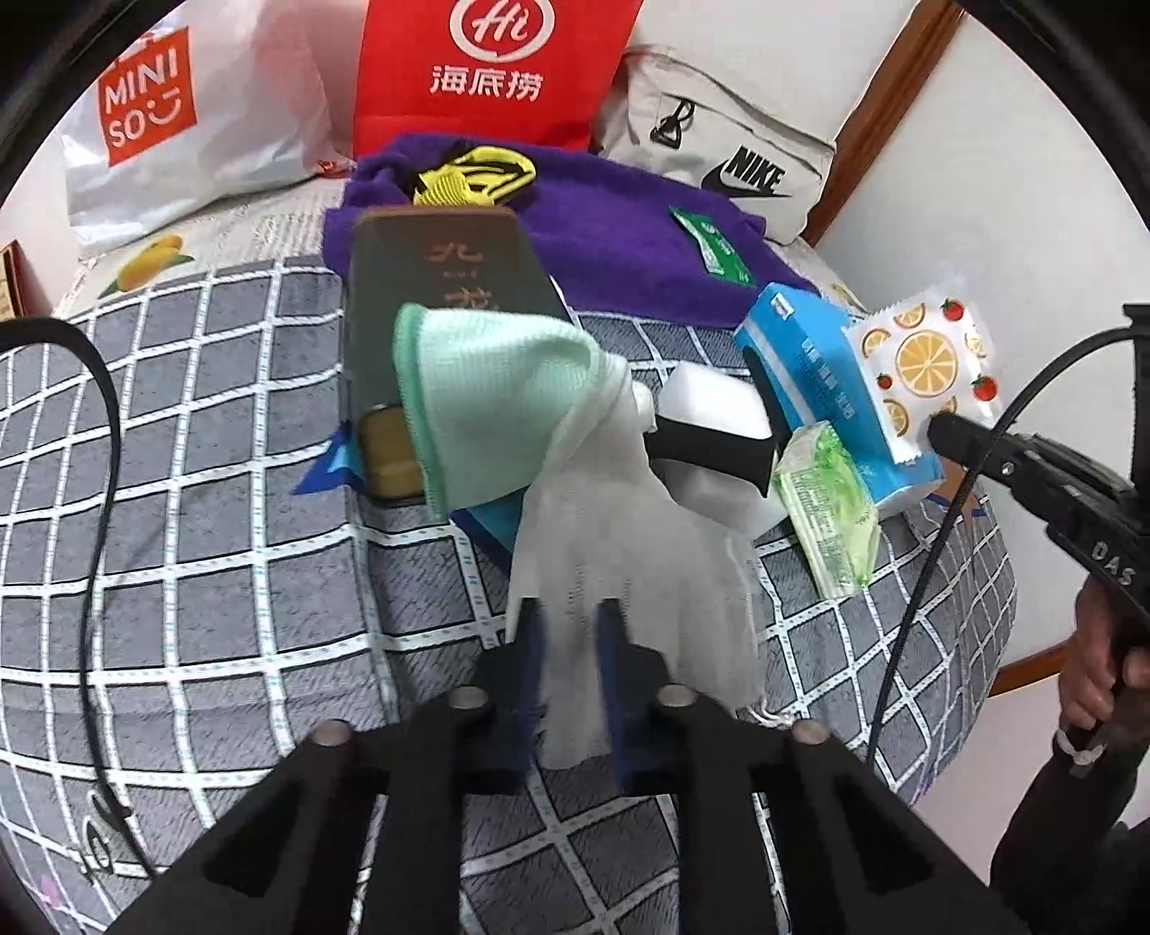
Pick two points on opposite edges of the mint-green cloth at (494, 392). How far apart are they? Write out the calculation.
True size ≈ 5.9 cm
Edges: (405, 417), (615, 359)
Size in the image = √((615 − 405)² + (417 − 359)²) = 218 px
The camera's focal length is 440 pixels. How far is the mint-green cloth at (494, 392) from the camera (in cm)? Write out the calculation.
Distance from the camera = focal length × true size / size in the image = 440 × 5.9 / 218 = 11.9 cm
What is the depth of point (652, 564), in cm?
13.9
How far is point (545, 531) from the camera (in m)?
0.13
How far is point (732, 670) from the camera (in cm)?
14.3
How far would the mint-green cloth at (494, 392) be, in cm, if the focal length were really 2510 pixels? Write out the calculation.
Distance from the camera = focal length × true size / size in the image = 2510 × 5.9 / 218 = 67.9 cm
